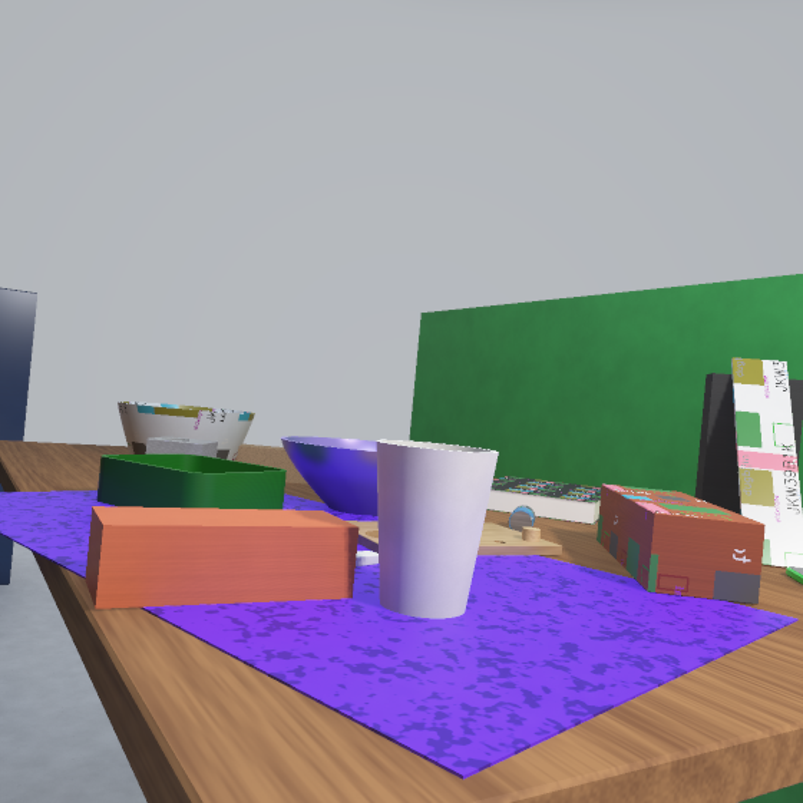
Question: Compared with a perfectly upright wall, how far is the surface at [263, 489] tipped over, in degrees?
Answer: 0 degrees

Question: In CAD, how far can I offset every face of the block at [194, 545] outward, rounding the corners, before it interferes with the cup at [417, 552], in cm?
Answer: 1.2 cm

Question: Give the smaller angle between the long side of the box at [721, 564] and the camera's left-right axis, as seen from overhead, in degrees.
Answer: 85 degrees

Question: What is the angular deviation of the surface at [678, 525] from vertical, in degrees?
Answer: 0 degrees

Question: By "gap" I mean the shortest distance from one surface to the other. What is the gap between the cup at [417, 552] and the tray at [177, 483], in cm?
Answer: 25.4 cm

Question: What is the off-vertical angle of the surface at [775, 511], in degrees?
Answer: 30 degrees

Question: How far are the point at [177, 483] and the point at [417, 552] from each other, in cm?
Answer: 32.8 cm

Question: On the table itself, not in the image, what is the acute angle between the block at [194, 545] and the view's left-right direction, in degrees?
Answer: 28 degrees

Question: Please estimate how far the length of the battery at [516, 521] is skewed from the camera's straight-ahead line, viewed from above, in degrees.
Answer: 13 degrees

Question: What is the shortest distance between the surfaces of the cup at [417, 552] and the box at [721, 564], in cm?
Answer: 16.6 cm

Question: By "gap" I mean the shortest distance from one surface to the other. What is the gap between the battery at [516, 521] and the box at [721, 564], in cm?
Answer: 6.7 cm

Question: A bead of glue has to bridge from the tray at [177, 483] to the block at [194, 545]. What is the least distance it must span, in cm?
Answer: 19.5 cm

